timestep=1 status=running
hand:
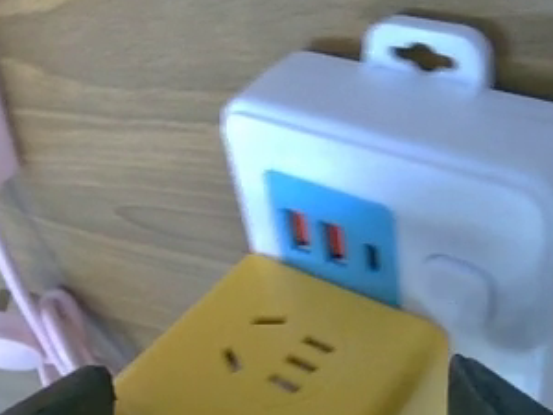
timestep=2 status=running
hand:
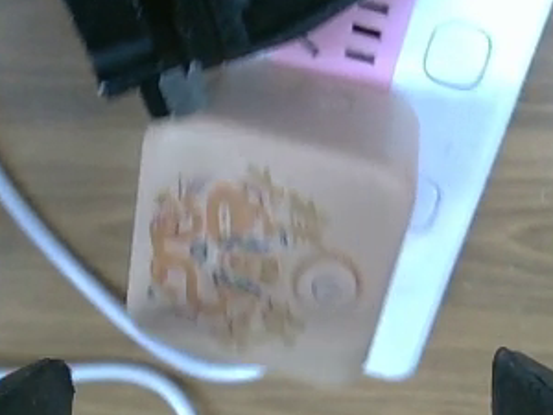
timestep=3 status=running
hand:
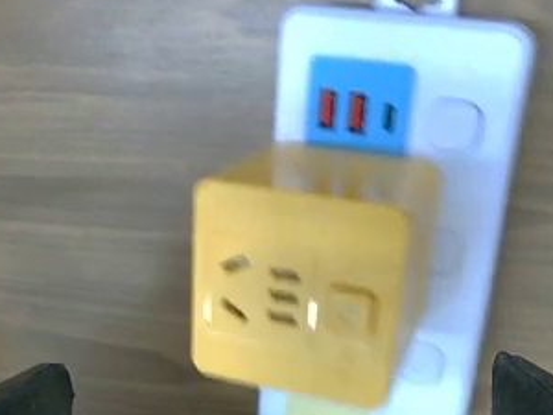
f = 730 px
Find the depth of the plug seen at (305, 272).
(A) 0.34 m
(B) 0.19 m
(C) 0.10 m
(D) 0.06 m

B

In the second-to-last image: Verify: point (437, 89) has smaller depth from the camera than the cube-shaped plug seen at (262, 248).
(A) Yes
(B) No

B

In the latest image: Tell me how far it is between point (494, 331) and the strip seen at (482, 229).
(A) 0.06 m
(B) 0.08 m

A

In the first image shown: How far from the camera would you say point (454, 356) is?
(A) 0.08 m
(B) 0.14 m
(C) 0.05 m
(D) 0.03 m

B

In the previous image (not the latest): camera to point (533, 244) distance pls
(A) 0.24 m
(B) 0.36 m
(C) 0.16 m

A

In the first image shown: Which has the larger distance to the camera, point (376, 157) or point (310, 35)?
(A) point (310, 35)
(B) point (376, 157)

A

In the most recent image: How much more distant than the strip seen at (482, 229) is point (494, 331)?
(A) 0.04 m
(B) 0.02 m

A

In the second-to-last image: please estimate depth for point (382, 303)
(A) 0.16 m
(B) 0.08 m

A

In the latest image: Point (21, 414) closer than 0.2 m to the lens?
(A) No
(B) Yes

B

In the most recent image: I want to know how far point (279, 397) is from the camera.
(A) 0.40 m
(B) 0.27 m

B

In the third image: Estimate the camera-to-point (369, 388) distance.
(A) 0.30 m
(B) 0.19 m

B

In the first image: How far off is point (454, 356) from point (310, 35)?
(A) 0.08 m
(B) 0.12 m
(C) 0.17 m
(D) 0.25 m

A

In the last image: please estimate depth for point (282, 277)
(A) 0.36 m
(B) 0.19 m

B

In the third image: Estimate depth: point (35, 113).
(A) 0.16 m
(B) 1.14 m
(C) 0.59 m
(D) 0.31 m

D

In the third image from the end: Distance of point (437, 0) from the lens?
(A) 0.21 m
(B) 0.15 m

B

